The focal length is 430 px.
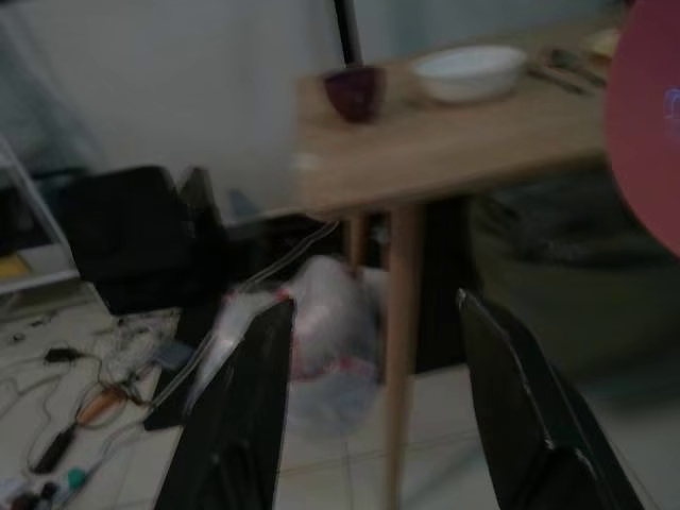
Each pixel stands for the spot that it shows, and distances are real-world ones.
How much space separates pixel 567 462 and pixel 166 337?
4.744ft

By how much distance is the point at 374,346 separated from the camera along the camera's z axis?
1.095 meters

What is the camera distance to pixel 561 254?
79.8 centimetres

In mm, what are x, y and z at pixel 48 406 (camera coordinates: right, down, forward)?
(-822, 430, 1203)

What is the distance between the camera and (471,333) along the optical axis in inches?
4.05

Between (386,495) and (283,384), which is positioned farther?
(386,495)

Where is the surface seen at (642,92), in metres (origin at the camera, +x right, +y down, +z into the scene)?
(0.175, -0.093, 0.252)

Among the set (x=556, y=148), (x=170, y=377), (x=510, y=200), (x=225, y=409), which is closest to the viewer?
(x=225, y=409)

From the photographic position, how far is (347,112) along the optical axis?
0.612 metres

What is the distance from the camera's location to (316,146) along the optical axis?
0.582 m

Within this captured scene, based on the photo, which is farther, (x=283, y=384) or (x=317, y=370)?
(x=317, y=370)

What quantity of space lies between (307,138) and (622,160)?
422 mm

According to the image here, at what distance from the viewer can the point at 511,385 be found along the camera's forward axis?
7.9 centimetres

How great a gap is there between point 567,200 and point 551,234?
7.9 centimetres

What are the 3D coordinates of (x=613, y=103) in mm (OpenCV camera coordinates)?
(166, -91, 264)

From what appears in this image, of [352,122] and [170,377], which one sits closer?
[352,122]

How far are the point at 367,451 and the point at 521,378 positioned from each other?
943mm

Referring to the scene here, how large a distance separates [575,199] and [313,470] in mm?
765

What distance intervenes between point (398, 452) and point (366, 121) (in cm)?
53.1

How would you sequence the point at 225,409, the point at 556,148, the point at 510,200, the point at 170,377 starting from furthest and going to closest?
the point at 170,377, the point at 510,200, the point at 556,148, the point at 225,409

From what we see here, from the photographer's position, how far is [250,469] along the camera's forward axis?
69mm

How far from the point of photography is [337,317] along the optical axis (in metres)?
0.995

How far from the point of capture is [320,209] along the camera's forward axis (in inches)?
17.83
